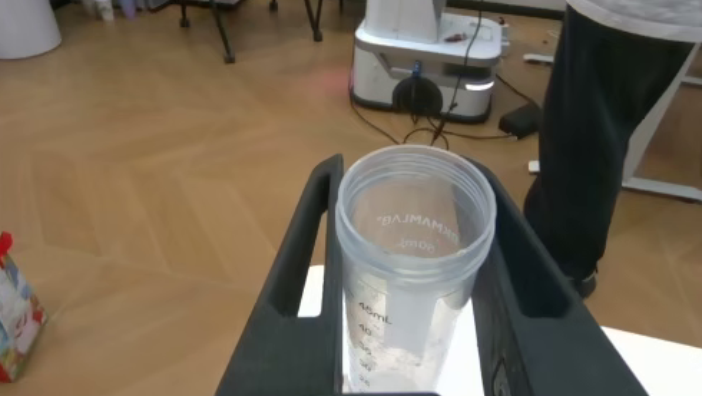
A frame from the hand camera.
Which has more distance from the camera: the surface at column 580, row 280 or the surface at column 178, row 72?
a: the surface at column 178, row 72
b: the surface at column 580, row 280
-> a
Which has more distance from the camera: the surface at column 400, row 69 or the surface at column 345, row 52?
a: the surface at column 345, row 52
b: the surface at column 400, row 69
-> a
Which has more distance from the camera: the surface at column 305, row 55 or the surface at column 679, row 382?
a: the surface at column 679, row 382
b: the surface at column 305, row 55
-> b
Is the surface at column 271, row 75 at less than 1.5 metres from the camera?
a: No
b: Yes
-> a
